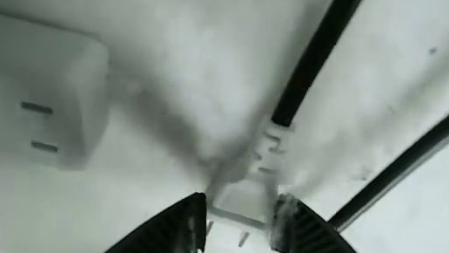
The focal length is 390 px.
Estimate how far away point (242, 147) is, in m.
0.119
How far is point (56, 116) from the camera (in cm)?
9.4
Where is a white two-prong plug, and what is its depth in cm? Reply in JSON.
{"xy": [249, 194], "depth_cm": 12.2}
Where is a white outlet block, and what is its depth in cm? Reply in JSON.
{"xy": [16, 95], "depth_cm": 9.1}
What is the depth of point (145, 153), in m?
0.128
